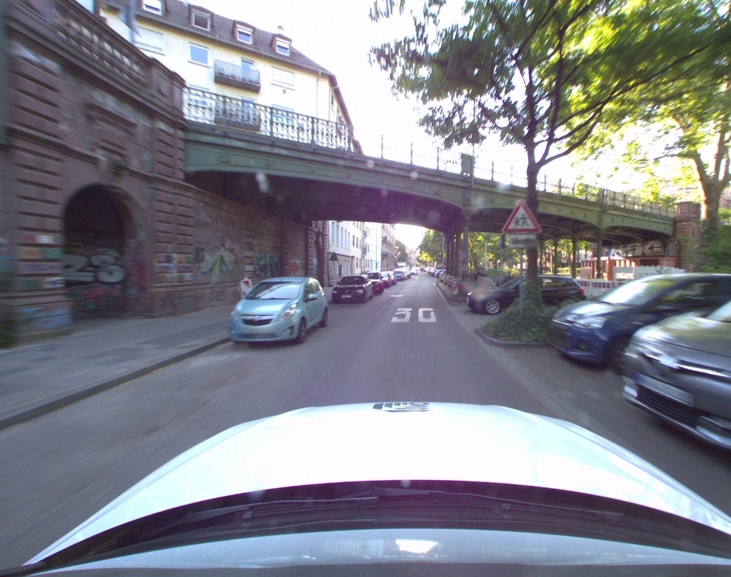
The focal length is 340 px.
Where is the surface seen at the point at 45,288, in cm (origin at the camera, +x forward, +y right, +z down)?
(799, -678, -2)

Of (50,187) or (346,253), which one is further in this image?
(346,253)

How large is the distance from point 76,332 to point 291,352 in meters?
5.62

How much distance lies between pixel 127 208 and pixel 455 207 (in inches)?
532

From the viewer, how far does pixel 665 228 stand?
93.4ft

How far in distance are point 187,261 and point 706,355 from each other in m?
13.0

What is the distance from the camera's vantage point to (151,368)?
6198mm

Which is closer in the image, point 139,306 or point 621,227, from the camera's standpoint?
point 139,306

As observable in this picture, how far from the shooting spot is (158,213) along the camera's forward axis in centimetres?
1094

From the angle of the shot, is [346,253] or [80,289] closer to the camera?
[80,289]

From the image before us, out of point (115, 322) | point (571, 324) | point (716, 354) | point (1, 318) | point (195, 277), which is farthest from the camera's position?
point (195, 277)

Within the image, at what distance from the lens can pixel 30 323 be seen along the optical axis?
741 centimetres

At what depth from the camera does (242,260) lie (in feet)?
51.7

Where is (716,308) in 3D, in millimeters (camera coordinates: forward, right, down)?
(3462, 3911, 226)

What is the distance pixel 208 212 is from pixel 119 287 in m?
3.89

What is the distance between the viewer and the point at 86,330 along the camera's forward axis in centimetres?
919

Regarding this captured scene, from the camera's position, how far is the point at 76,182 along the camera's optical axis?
8660mm

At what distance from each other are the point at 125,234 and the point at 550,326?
11.9 meters

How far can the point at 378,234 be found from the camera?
76.0m

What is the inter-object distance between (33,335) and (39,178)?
10.6 feet

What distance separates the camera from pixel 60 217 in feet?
26.7

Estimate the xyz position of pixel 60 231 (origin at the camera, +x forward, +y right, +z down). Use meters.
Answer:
(8.16, -6.67, -1.27)

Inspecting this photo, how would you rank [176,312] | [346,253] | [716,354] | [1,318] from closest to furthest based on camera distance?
1. [716,354]
2. [1,318]
3. [176,312]
4. [346,253]
